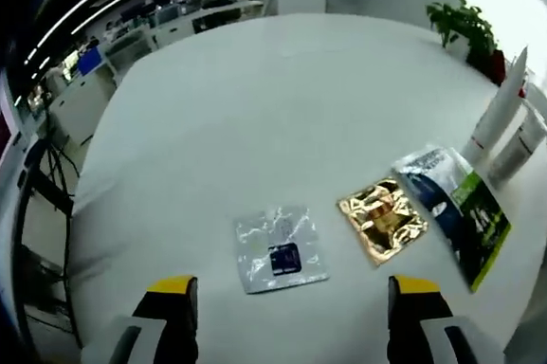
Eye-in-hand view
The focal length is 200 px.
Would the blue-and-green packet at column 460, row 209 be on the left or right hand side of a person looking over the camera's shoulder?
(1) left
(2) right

(2)

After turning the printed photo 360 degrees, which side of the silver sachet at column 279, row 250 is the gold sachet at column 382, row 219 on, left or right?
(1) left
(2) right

(2)

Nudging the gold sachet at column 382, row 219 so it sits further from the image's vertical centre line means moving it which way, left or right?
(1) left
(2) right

(2)

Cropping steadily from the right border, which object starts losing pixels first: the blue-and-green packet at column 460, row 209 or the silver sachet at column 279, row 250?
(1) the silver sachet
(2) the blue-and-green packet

(2)

